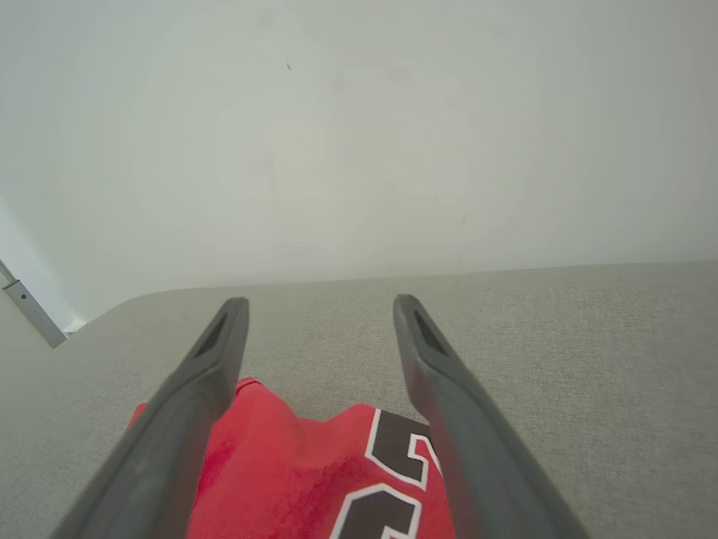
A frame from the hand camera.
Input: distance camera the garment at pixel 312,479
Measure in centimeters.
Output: 14.4 centimeters
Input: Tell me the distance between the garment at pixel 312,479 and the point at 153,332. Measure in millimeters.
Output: 444 millimeters
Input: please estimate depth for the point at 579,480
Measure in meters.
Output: 0.174 meters
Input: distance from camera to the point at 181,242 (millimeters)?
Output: 736 millimeters
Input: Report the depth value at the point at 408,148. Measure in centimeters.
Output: 49.5 centimeters
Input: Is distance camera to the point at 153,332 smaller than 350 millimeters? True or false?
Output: false
